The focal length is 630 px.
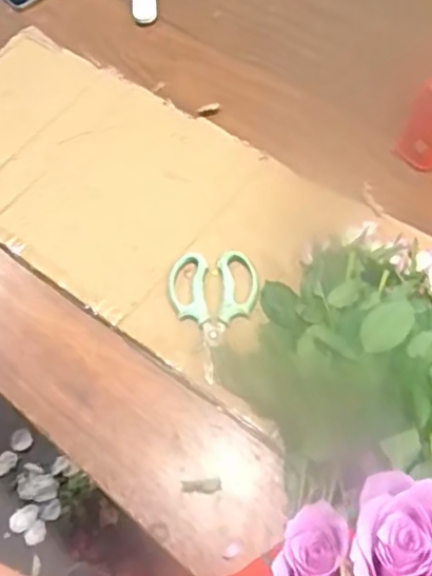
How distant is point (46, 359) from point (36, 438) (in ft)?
2.455

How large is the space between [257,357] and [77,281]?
0.785 feet

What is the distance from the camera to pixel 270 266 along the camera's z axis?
28.89 inches

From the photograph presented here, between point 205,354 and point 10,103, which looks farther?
point 10,103

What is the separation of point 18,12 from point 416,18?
2.137ft

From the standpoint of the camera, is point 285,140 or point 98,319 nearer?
point 98,319

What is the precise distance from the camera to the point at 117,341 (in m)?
0.704

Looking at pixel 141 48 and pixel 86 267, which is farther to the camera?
pixel 141 48

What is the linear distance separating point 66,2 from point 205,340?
72.9 centimetres

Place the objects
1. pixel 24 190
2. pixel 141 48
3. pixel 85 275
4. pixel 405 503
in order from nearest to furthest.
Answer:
pixel 405 503, pixel 85 275, pixel 24 190, pixel 141 48

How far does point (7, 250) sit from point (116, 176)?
17.8cm

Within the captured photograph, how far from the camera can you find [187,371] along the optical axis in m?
0.677

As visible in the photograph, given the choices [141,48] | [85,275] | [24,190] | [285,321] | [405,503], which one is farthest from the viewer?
[141,48]

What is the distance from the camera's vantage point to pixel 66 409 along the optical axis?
67.0 cm

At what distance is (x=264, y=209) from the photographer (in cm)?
78.1

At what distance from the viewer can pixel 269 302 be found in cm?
71.5

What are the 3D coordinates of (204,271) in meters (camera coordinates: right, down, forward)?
(-0.014, -0.019, 0.739)

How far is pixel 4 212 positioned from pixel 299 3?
618 millimetres

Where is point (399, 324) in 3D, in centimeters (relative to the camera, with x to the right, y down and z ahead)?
(18.0, 3.6, 62.6)

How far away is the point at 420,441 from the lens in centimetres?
55.5

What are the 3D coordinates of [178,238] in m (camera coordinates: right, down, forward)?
(-0.046, -0.060, 0.768)

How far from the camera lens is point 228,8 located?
1.045 meters

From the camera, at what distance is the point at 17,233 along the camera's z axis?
0.809m
